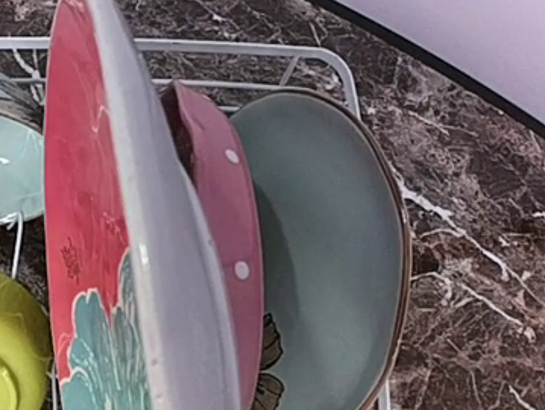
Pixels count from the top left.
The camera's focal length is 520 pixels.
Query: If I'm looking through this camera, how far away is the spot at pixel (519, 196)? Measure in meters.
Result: 0.492 meters
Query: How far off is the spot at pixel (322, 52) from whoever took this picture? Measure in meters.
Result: 0.318 meters
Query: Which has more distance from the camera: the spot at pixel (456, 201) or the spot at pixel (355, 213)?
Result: the spot at pixel (456, 201)
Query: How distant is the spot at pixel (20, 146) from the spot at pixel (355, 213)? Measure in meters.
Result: 0.201 meters
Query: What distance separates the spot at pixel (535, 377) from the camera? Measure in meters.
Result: 0.442 meters
